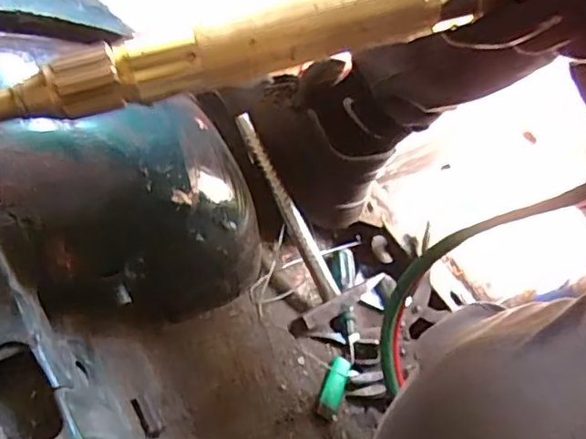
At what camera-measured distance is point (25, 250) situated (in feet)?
1.207

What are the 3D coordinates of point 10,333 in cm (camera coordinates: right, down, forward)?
(-19.3, 7.8, 37.1)

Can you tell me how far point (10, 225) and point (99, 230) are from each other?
0.075 m

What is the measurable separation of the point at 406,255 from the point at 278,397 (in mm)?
260

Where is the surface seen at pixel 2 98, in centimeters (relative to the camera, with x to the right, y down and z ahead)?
(-11.1, -4.6, 20.7)

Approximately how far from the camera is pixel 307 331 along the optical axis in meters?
0.717

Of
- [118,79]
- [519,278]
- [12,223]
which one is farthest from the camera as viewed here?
[519,278]

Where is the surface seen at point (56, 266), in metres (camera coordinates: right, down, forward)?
(-0.172, 0.034, 0.399)

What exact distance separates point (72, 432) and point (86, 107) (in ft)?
0.808

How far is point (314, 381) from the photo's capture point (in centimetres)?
69.4

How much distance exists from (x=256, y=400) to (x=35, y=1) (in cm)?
46.4

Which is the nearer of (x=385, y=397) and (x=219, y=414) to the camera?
(x=219, y=414)

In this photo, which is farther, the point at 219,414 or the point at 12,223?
the point at 219,414

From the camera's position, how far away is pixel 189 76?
22.2 cm

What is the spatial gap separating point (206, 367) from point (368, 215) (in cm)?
31.4

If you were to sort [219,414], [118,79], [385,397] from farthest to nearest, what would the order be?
[385,397] > [219,414] > [118,79]

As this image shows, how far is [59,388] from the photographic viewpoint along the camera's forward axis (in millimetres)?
371

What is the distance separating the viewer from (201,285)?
23.48 inches

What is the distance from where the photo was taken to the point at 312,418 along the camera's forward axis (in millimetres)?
652

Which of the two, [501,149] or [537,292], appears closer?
[537,292]

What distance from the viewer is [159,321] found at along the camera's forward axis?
1.987 ft

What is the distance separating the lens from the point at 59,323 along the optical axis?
1.535 ft

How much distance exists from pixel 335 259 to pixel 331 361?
139 mm
